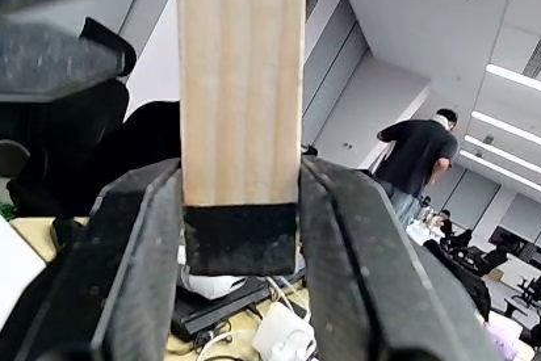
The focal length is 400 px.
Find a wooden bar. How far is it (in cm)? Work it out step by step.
Position in the image: (238, 0)
Edge pixels: (179, 40), (302, 40)
Apparent size = 302 - 179 = 123 px
Actual size: about 2.8 cm
Distance = focal length * actual size / apparent size = 400 * 2.8 / 123 = 9.1 cm
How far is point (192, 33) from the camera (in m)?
0.091
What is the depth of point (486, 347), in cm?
5.1
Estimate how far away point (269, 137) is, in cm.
9.5
